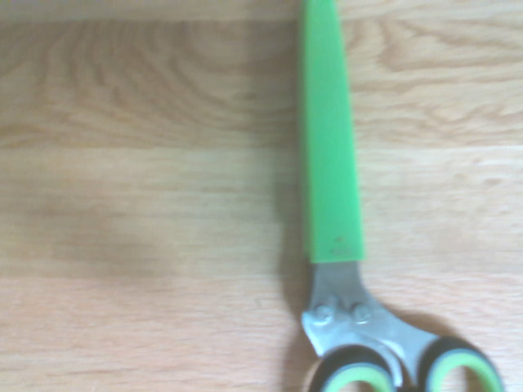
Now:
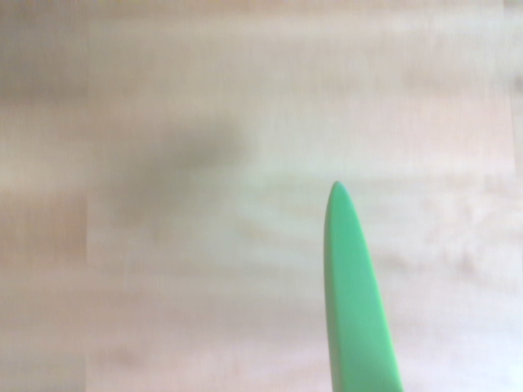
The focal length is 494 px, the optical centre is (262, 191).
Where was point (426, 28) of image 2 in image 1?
[464, 171]
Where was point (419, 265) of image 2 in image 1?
out of view
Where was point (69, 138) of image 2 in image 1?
out of view
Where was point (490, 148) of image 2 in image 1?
out of view
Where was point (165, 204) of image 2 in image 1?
out of view
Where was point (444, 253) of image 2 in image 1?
out of view
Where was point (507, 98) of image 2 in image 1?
out of view
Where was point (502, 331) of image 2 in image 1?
out of view
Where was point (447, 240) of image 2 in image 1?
out of view
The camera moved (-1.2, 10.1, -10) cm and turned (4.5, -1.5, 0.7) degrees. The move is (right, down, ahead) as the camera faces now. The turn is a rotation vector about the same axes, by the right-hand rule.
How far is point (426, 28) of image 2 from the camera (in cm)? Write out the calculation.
Same point in image 1: (464, 171)
Lens distortion: small
Corrected for the turn = (464, 171) rotated by (-4.5, 1.5, -0.7) degrees = (479, 207)
Disparity in y = 207 - 28 = 179 px
Pixels from centre = 207 - 191 = 16 px
Depth = (focal length · move down - pixels from centre · move ahead) / disparity = (494 · 10.1 - 16 · (-10)) / 179 = (4989.4 - (-160)) / 179 = 5149.4 / 179 = 28.8 cm
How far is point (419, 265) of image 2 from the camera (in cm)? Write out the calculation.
Same point in image 1: out of view, so can't triangulate
Depth by eye ≈ 27.9 cm
